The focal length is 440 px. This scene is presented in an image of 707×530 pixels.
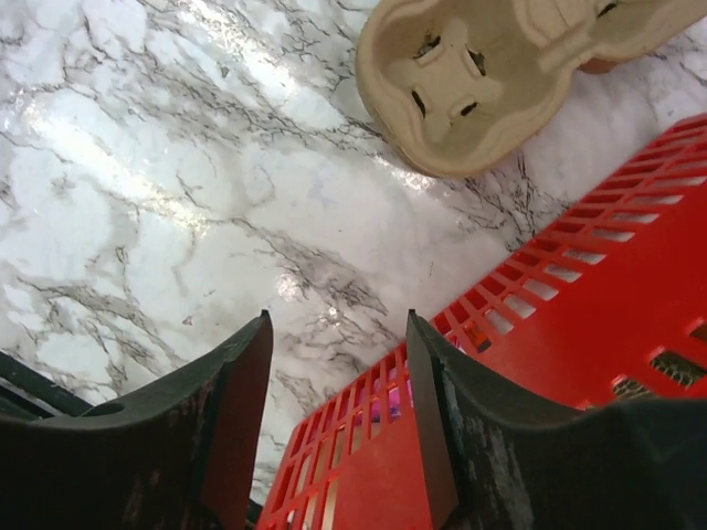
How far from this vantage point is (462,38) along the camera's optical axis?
10.45 inches

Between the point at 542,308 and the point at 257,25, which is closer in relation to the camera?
the point at 542,308

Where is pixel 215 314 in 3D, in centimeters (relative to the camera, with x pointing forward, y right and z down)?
(33.6, -10.9, 3.6)

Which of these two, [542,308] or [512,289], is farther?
[512,289]

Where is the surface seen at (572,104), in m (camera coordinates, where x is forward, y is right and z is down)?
(0.308, 0.155, -0.117)

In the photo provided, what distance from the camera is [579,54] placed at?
0.777ft

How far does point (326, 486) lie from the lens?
230 millimetres

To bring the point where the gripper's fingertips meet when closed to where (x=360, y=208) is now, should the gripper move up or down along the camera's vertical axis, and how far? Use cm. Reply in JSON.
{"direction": "up", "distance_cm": 6.3}

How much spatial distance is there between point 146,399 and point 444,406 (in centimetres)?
5.6

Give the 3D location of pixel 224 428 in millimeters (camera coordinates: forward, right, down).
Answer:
(90, -28, 34)

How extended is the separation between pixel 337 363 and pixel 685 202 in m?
0.251

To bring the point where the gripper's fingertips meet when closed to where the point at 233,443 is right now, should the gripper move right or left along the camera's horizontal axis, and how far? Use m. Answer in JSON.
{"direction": "left", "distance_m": 0.022}

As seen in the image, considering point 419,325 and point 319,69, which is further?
point 319,69

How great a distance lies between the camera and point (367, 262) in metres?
0.331

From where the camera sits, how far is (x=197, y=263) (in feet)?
1.065

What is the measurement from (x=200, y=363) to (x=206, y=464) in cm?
2.5

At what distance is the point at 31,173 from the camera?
0.303 metres

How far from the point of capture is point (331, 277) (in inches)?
13.08

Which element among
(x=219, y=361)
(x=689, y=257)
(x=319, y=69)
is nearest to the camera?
(x=219, y=361)

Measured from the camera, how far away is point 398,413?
0.254 m

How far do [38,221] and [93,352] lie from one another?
0.352 ft

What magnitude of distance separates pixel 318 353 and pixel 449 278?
0.390 feet

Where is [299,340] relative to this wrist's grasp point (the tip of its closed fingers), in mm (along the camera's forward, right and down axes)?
(195, -39, 38)

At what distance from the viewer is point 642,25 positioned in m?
0.237

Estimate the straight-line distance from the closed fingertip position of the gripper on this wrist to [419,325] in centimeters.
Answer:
3.1

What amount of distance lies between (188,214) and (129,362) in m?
0.131

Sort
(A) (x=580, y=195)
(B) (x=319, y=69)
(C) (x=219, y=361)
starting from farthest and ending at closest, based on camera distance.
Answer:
1. (A) (x=580, y=195)
2. (B) (x=319, y=69)
3. (C) (x=219, y=361)
